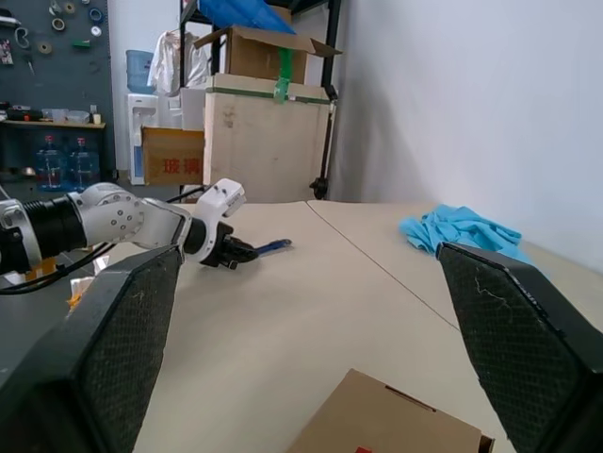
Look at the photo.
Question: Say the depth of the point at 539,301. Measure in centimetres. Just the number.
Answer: 6.6

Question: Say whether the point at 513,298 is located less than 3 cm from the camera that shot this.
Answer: Nope.

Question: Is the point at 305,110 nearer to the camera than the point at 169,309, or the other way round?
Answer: point at 169,309

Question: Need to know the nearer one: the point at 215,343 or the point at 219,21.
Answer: point at 215,343

